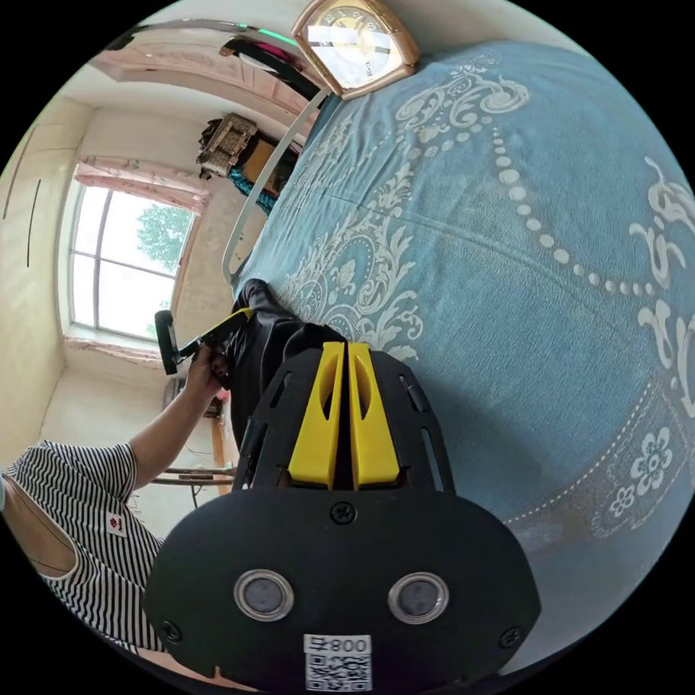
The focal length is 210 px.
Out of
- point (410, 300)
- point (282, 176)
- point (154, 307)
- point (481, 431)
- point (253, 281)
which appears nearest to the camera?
point (481, 431)

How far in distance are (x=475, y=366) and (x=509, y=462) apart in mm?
78

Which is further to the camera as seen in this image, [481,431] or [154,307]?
[154,307]

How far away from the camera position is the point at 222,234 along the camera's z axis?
2582 mm

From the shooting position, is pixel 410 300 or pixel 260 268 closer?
pixel 410 300

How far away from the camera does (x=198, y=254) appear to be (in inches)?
102.25

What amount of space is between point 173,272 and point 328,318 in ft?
12.513

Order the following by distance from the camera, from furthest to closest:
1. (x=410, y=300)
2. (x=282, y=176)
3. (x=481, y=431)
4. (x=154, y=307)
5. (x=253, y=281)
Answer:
(x=154, y=307) > (x=282, y=176) > (x=253, y=281) > (x=410, y=300) > (x=481, y=431)

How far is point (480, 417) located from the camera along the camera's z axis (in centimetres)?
14.1

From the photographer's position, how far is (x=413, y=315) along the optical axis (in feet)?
0.678

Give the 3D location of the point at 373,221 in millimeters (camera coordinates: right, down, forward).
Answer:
(37, -180, 277)

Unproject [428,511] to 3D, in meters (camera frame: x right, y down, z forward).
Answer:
(0.021, 0.043, 0.044)

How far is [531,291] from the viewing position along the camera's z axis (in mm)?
123

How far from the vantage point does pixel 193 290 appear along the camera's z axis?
2.889m

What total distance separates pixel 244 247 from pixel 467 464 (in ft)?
11.683

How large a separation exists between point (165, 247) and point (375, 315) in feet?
12.646

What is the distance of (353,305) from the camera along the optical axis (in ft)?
0.913

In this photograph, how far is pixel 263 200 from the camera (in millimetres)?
2058

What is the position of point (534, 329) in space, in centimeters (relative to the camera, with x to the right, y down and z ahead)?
(13.5, -1.3, 12.0)

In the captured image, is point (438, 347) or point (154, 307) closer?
point (438, 347)

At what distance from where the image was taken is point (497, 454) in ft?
0.405

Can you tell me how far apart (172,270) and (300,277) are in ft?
12.060

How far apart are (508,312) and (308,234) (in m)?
0.426
